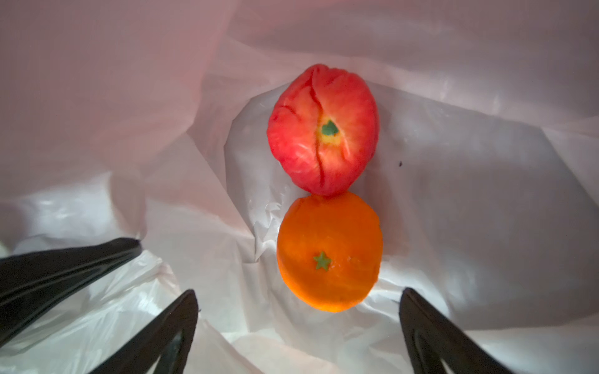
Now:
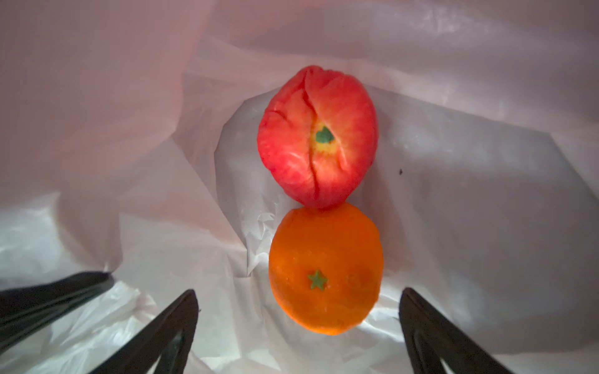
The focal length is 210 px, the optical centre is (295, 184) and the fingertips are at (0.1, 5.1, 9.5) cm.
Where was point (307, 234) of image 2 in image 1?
[313, 219]
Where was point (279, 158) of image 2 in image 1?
[288, 149]
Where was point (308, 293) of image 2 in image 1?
[313, 273]
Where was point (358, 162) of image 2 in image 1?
[360, 153]
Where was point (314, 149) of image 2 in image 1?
[320, 141]
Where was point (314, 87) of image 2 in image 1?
[321, 84]
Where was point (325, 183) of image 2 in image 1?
[330, 172]
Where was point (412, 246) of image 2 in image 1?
[410, 232]
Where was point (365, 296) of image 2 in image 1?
[365, 276]
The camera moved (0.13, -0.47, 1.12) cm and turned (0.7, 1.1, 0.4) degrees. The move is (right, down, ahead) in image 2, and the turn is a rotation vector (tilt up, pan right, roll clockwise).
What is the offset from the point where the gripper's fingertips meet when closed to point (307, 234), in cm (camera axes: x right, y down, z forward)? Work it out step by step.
In image 1: (313, 219)
Lens distortion: small, but non-square pixels can throw off triangulation
Depth ≈ 11.6 cm
Right of the camera ≈ 0.6 cm
Down from the camera ≈ 2.6 cm
From the fingertips = (right, down, depth) - fingertips = (0.6, 2.6, 11.6) - (0.1, 5.1, 9.5) = (0.5, -2.5, 2.1) cm
Between the fingers? no
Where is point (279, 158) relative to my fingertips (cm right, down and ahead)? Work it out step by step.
In image 1: (288, 149)
Lens distortion: small
Without the rotation = (288, 149) rotated by (-0.7, -1.1, -0.4) degrees = (284, 152)
Disparity in y = 152 - 158 = -6 px, too small to triangulate
Depth ≈ 11.3 cm
Right of the camera = (x - centre x) · depth / focal length = (279 - 295) · 11.3 / 210 = -0.9 cm
Down from the camera = (y - centre y) · depth / focal length = (158 - 184) · 11.3 / 210 = -1.4 cm
From the fingertips = (right, down, depth) - fingertips = (-0.9, -1.4, 11.3) - (0.1, 5.1, 9.5) = (-1.0, -6.5, 1.8) cm
Between the fingers? no
